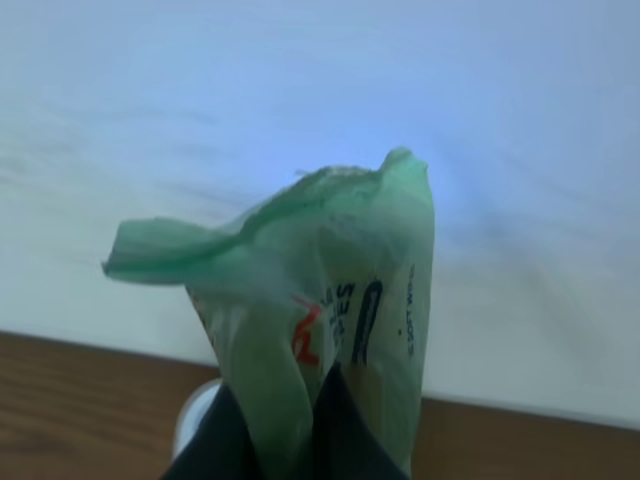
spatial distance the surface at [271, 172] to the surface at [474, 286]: 11.5 cm
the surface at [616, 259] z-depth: 20.4 cm
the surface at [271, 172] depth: 17.4 cm
